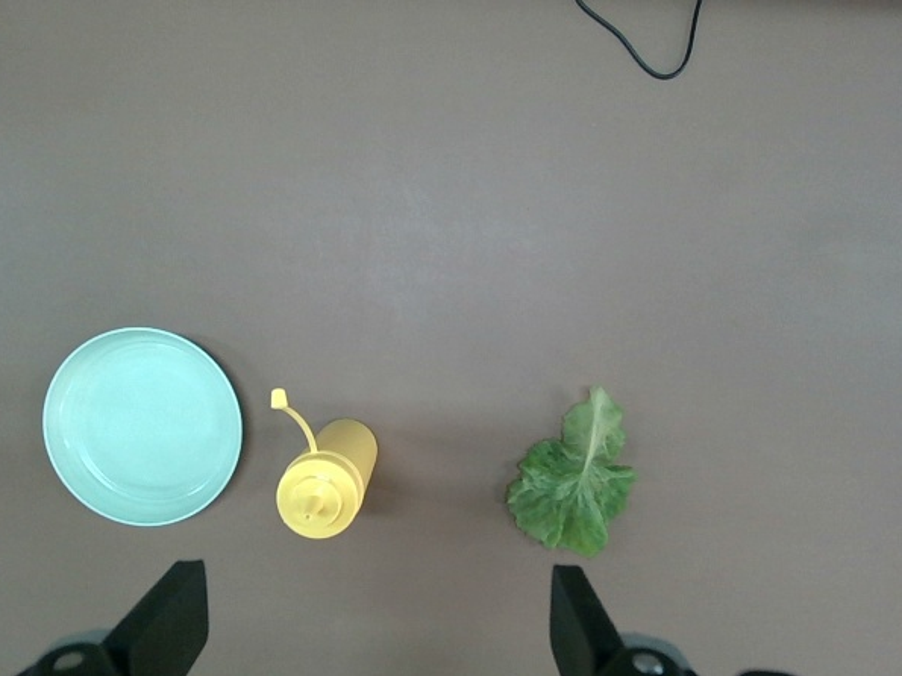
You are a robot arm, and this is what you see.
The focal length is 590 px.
Please say distance from gripper finger tip until the yellow squeeze bottle. Tell me briefly. -> 270 millimetres in a straight line.
